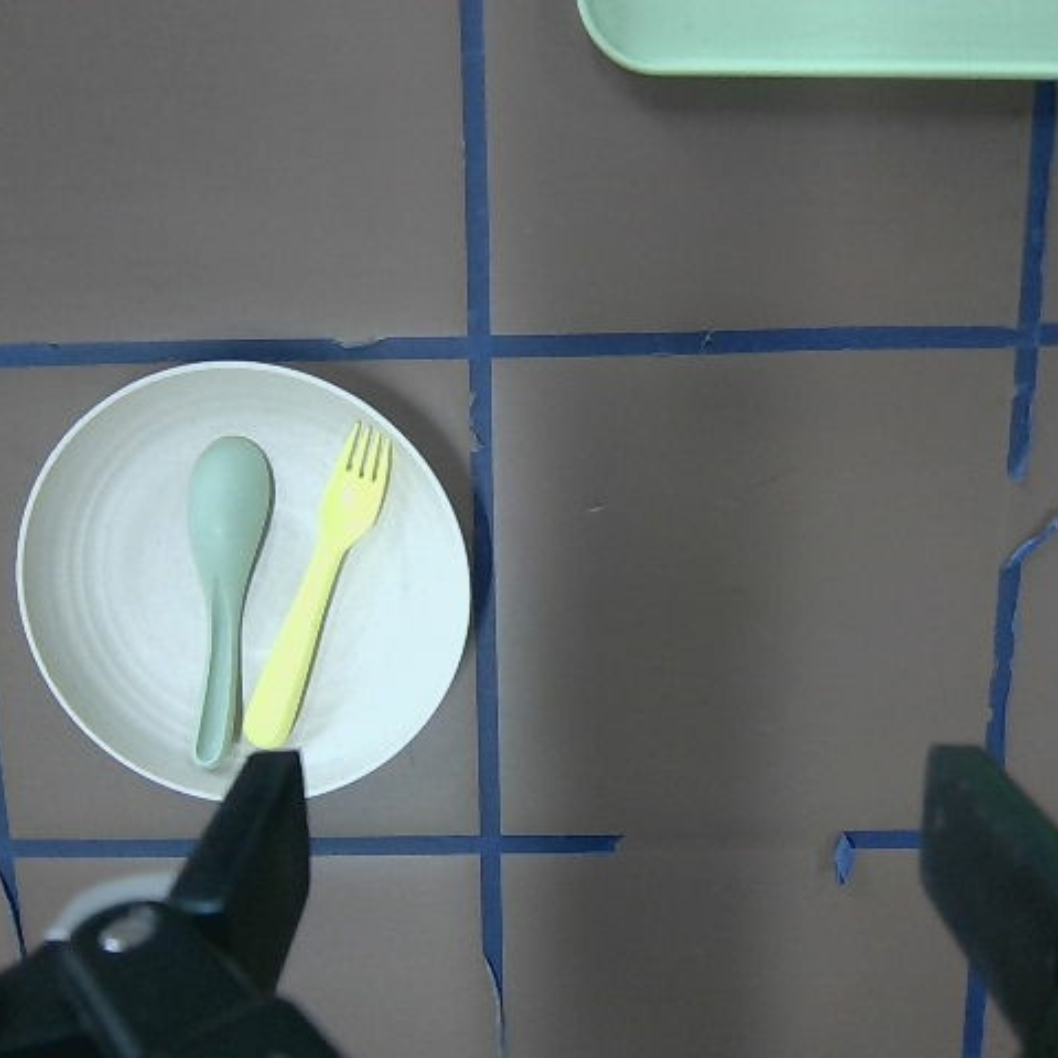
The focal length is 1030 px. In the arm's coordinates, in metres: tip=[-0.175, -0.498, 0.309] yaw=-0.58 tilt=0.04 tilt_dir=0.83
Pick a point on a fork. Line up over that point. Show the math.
Fork: at (355, 486)
Where the gripper would land: (575, 498)
Error right in the image ≈ -0.096 m
Error up in the image ≈ 0.009 m
Image right, in the arm's axes = (cos(yaw), sin(yaw)) = (cos(-0.58), sin(-0.58)) = (0.836, -0.548)
Image up, in the arm's axes = (-sin(yaw), cos(yaw)) = (0.548, 0.836)
Move = error right · image right + error up · image up = -0.096 · (0.836, -0.548) + 0.009 · (0.548, 0.836) = (-0.075, 0.060) m
New position = tip + move = (-0.175, -0.498) + (-0.075, 0.060) = (-0.250, -0.438) m
Length of the move = √((-0.075)² + 0.060²) = 0.096 m
Lined up already (within 0.02 m)? 0.096 ≥ 0.02, so no
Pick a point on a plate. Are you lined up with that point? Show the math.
Plate: at (106, 574)
Where the gripper would land: (575, 498)
Error right in the image ≈ -0.213 m
Error up in the image ≈ -0.031 m
Image right, in the arm's axes = (cos(yaw), sin(yaw)) = (cos(-0.58), sin(-0.58)) = (0.836, -0.548)
Image up, in the arm's axes = (-sin(yaw), cos(yaw)) = (0.548, 0.836)
Move = error right · image right + error up · image up = -0.213 · (0.836, -0.548) + (-0.031) · (0.548, 0.836) = (-0.195, 0.091) m
New position = tip + move = (-0.175, -0.498) + (-0.195, 0.091) = (-0.370, -0.407) m
Length of the move = √((-0.195)² + 0.091²) = 0.215 m
Lined up (within 0.02 m)? 0.215 ≥ 0.02, so no
